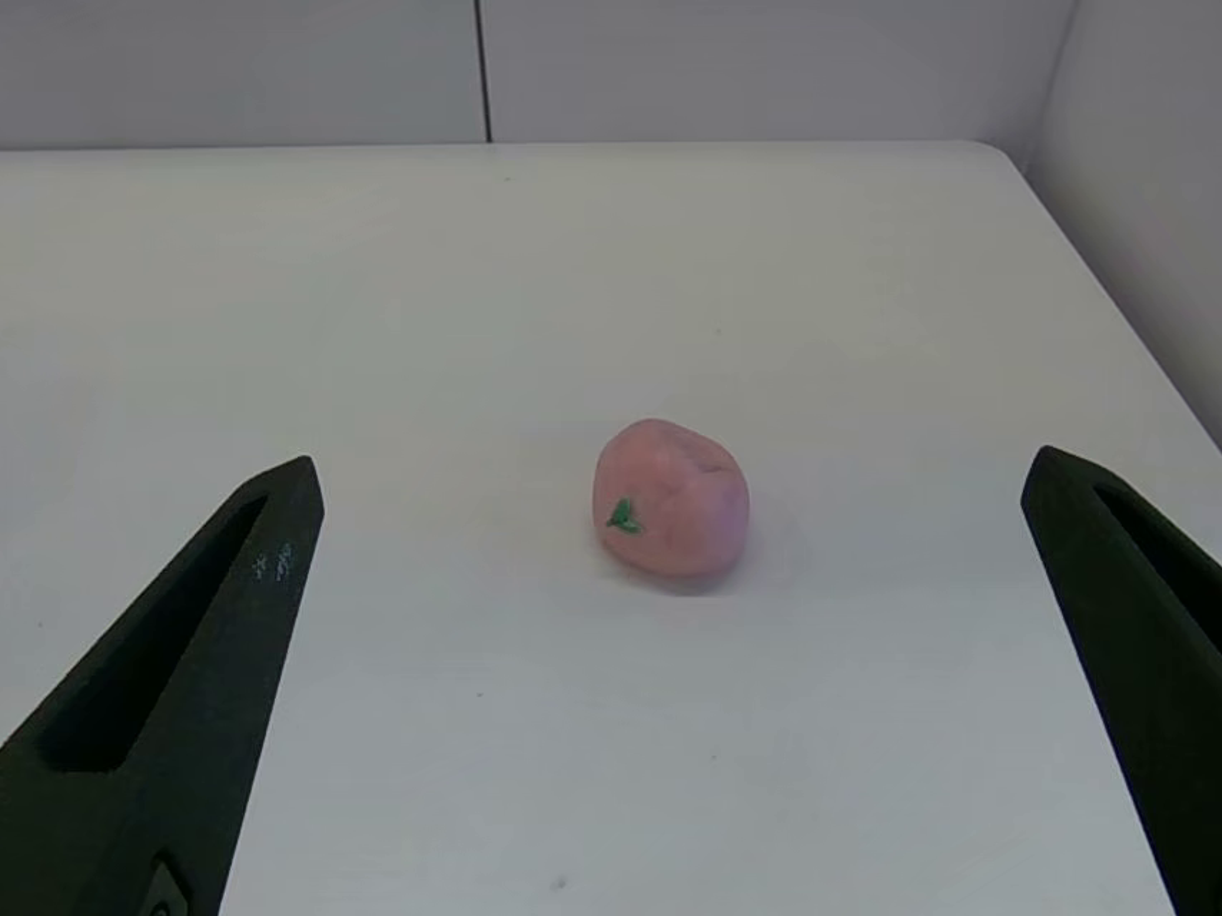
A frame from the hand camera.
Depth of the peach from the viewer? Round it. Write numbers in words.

thirty-one centimetres

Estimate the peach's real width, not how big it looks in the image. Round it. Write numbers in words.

six centimetres

